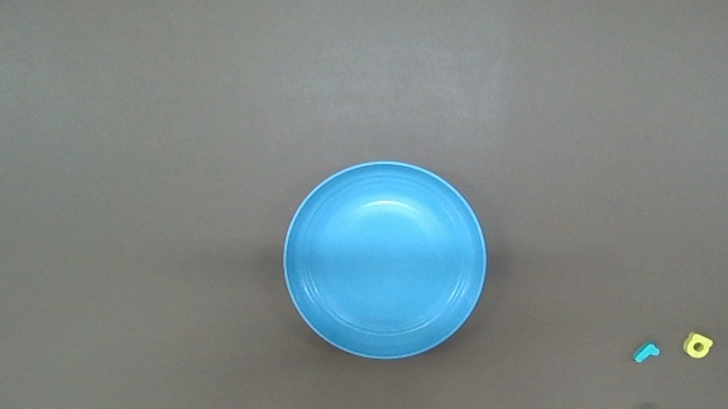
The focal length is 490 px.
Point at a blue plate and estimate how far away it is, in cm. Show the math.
Pixel: (384, 254)
Opposite edges: (283, 260), (485, 260)
Size in the image = 485 - 283 = 202 px
True size ≈ 19.7 cm
Depth = focal length * true size / size in the image = 490 * 19.7 / 202 = 47.8 cm
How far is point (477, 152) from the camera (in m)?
0.484
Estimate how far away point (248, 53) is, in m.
0.461
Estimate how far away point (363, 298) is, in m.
0.505
